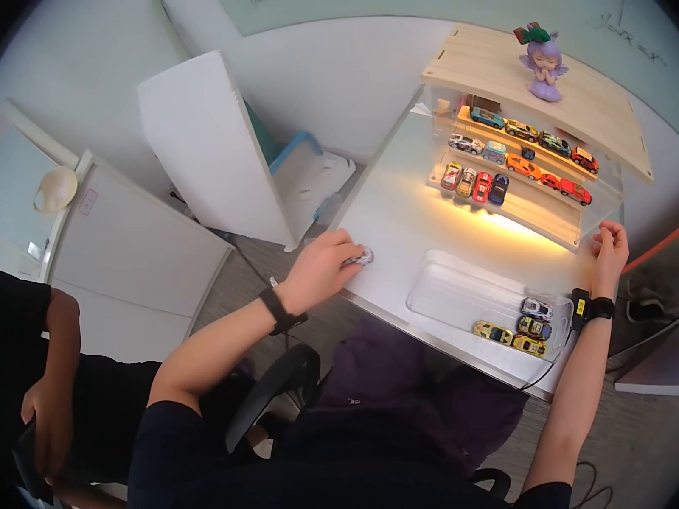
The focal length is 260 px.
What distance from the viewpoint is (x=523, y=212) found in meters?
0.39

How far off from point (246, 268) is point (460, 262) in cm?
124.6

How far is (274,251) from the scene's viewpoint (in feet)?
4.72

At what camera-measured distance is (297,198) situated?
137.6 centimetres

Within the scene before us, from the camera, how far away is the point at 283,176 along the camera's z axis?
1.38 meters

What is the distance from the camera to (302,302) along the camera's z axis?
371mm

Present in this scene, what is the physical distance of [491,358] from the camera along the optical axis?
0.34 meters

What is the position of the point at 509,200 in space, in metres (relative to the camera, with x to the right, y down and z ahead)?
(0.309, -0.100, 0.397)

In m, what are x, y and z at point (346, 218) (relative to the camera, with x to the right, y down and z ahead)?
(0.018, -0.088, 0.635)

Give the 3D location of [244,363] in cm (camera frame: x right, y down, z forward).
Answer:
(-44.9, 50.6, 109.3)

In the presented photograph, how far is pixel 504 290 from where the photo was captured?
36.8 cm

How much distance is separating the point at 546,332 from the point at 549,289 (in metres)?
0.09

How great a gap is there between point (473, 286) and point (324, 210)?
1.09 metres

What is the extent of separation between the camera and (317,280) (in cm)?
37.7

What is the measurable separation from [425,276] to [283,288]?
0.23 m

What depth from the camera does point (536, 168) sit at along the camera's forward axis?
0.35m

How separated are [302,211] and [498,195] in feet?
3.60

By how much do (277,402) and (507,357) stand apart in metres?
1.09
